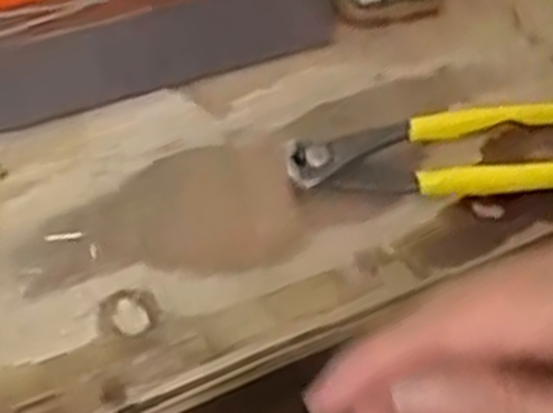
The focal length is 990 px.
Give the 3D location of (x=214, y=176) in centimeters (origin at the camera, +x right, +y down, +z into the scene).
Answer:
(-2.9, -1.4, 46.0)

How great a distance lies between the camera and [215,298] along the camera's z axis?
1.386 ft

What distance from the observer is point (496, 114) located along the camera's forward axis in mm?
461

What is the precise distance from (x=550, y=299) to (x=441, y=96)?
0.830 ft

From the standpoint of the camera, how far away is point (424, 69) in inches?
19.47

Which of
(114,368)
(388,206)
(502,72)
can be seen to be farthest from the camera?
(502,72)

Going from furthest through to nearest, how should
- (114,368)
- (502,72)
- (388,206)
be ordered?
(502,72) → (388,206) → (114,368)

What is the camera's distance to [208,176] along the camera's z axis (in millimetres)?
459

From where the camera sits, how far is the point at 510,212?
17.30 inches

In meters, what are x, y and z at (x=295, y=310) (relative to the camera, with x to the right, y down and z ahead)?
(0.008, 0.044, 0.419)

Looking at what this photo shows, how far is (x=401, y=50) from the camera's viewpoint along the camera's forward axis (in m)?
0.501

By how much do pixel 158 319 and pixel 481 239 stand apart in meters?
0.145

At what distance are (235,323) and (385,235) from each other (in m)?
0.078

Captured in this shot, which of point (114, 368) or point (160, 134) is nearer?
point (114, 368)

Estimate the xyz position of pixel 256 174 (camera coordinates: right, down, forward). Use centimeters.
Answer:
(-0.9, -1.5, 45.7)

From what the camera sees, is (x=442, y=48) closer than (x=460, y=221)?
No

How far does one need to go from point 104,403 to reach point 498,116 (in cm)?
22.1

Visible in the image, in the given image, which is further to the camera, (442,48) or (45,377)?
(442,48)

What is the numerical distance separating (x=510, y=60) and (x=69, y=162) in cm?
22.3

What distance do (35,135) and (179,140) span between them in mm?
68

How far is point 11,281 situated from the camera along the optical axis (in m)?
0.427

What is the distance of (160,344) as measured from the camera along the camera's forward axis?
0.406 metres

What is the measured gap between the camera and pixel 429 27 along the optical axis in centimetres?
51.2
